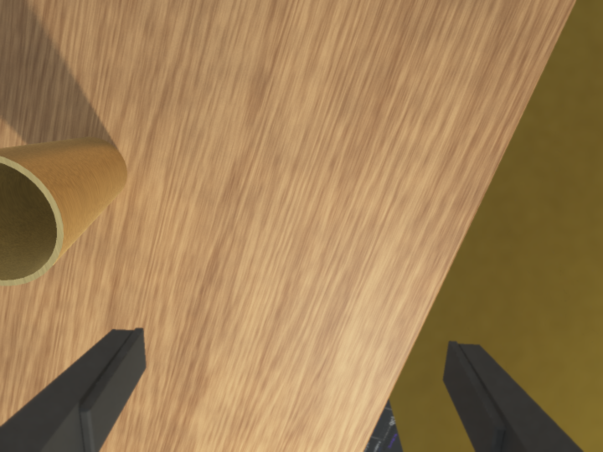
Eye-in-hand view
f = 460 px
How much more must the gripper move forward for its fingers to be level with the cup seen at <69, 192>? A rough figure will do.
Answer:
11 centimetres along the approach axis.
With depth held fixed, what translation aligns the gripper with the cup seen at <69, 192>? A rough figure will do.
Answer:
Correction is 11 centimetres to the left and 2 centimetres up.
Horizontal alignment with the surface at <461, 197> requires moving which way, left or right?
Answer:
Right, no doubt.
